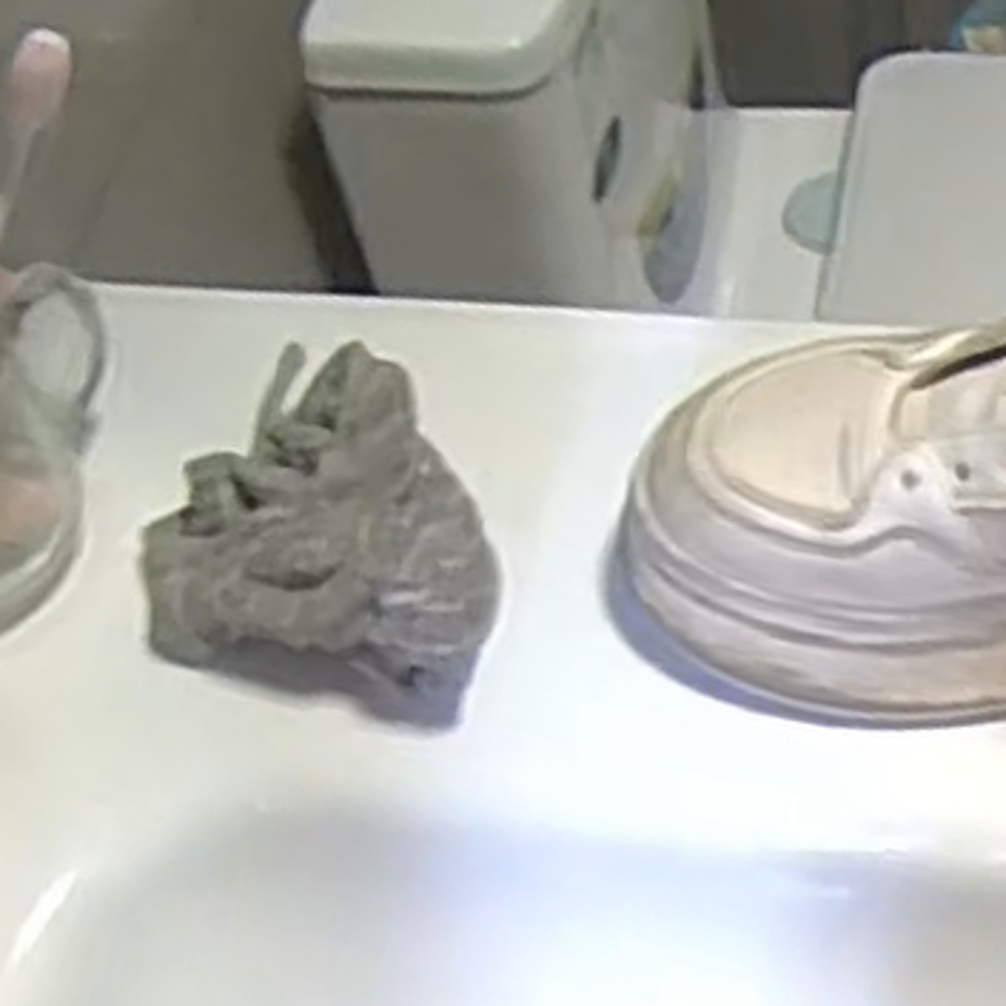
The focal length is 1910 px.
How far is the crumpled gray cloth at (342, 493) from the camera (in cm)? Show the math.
Edges: (143, 556), (493, 556)
True size ≈ 10.4 cm
Apparent size = 493 - 143 = 350 px
Distance from the camera = focal length * true size / apparent size = 1910 * 10.4 / 350 = 56.8 cm
